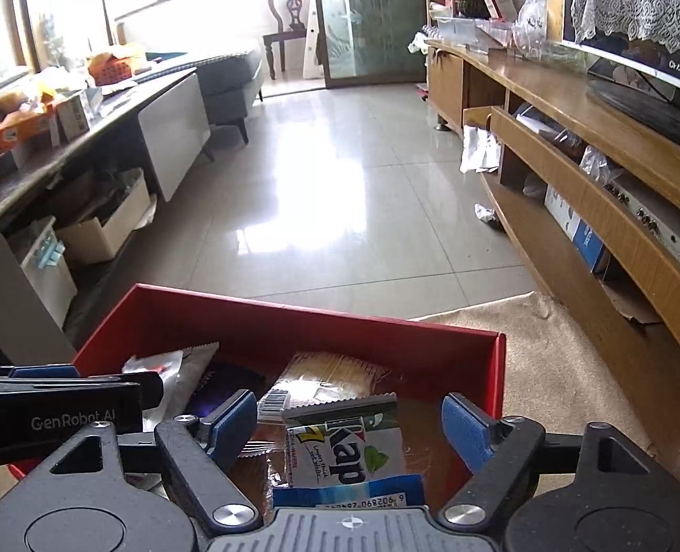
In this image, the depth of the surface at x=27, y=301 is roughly 0.43 m.
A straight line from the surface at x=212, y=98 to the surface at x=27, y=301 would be 1.22 m long.
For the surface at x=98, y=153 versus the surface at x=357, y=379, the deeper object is the surface at x=98, y=153.
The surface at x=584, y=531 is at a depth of 0.04 m.
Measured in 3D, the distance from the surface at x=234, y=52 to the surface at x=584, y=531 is 1.71 m.
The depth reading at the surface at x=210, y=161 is 1.48 m.
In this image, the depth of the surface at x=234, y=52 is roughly 1.38 m.
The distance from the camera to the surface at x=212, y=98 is 1.40 m.
